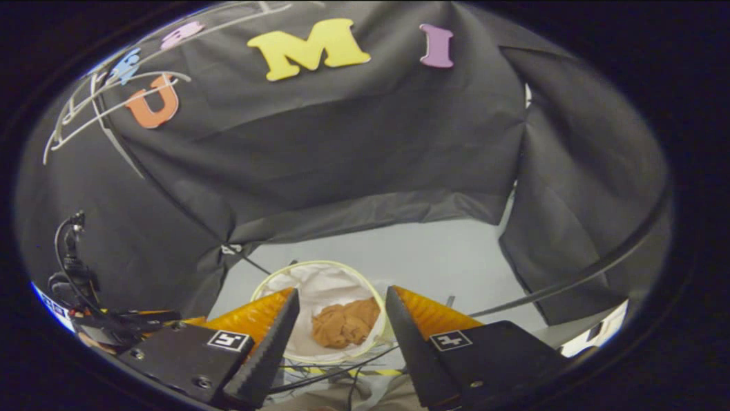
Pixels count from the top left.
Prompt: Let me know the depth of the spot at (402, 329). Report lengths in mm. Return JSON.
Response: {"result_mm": 113}

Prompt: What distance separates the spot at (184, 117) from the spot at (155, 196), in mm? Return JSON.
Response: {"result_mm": 362}

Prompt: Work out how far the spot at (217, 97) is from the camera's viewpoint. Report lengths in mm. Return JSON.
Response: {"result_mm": 513}

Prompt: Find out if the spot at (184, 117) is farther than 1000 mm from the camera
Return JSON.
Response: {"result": false}

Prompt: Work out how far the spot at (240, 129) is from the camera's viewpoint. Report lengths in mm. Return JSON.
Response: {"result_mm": 653}

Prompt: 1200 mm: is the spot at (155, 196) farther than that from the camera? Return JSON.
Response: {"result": false}

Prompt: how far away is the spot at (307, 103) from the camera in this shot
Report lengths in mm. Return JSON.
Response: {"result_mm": 693}

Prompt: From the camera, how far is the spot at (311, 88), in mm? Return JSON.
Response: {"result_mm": 650}

